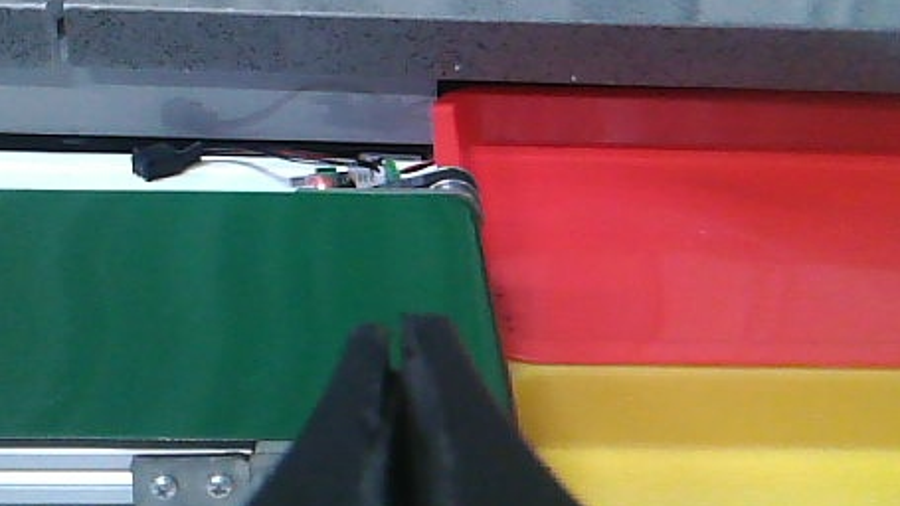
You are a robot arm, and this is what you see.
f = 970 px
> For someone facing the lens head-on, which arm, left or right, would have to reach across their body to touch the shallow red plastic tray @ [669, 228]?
Right.
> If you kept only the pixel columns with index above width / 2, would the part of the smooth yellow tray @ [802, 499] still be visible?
Yes.
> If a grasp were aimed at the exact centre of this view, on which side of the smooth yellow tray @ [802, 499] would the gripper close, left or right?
Left.
